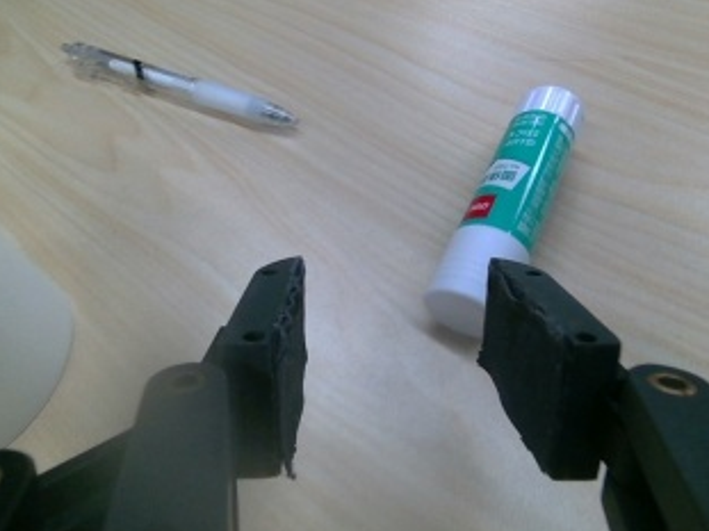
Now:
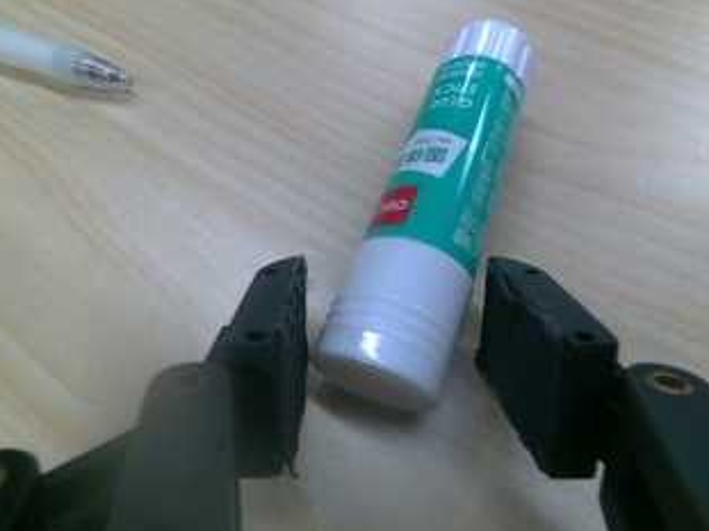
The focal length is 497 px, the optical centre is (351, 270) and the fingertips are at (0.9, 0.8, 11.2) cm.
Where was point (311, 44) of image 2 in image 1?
[421, 97]
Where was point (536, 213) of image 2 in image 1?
[579, 219]
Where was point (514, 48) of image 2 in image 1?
[567, 106]
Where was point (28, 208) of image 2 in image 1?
[231, 202]
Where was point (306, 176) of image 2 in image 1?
[417, 189]
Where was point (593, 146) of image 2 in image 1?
[628, 174]
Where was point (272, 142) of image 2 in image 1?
[393, 165]
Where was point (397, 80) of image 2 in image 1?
[483, 124]
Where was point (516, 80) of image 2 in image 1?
[568, 128]
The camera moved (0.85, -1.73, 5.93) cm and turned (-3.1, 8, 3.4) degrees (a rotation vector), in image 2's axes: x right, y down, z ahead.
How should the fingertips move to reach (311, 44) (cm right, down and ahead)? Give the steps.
In image 1: (421, 97)
Lens distortion: small
Corrected for the turn = (421, 97) rotated by (3.1, -8, -3.4) degrees = (341, 66)
Parallax in x = 341 − 311 = 30 px
Pixels from centre = 341 − 351 = -10 px
Depth = (focal length × move right − pixels from centre × move ahead) / parallax = (497 × 0.85 − (-10) × 5.93) / 30 = (422.45 − (-59.3)) / 30 = 481.75 / 30 = 16.1 cm
Right of the camera = (x − centre x) × depth / focal length = (311 − 351) × 16.1 / 497 = -1.3 cm
Down from the camera = (y − centre y) × depth / focal length = (44 − 270) × 16.1 / 497 = -7.3 cm
From the fingertips = (right, down, depth) − fingertips = (-1.3, -7.3, 16.1) − (0.9, 0.8, 11.2) = (-2.2, -8.1, 4.9) cm
Between the fingers? no
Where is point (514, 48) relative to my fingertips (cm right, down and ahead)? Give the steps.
In image 1: (567, 106)
Lens distortion: small
Corrected for the turn = (567, 106) rotated by (3.1, -8, -3.4) degrees = (482, 74)
Parallax in x = 482 − 514 = -32 px
Pixels from centre = 482 − 351 = 131 px
Depth = (focal length × move right − pixels from centre × move ahead) / parallax = (497 × 0.85 − 131 × 5.93) / (-32) = (422.45 − 776.83) / (-32) = -354.38 / (-32) = 11.1 cm
Right of the camera = (x − centre x) × depth / focal length = (514 − 351) × 11.1 / 497 = 3.6 cm
Down from the camera = (y − centre y) × depth / focal length = (48 − 270) × 11.1 / 497 = -5.0 cm
From the fingertips = (right, down, depth) − fingertips = (3.6, -5.0, 11.1) − (0.9, 0.8, 11.2) = (2.7, -5.8, -0.1) cm
Between the fingers? no
